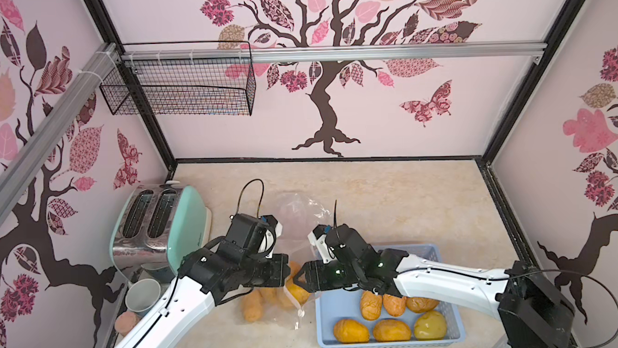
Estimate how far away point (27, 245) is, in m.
0.654
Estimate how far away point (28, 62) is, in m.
0.656
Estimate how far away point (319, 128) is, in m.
1.190
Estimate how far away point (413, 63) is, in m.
1.006
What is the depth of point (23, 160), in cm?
61.8
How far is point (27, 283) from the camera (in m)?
0.656
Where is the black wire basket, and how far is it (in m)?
(217, 86), 0.802 m
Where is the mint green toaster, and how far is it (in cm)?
(155, 222), 85.0 cm
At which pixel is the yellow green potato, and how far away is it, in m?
(431, 323), 0.822 m
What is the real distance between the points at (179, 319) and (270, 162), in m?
0.819
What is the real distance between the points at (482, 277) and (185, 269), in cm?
45.2
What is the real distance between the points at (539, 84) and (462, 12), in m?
0.346
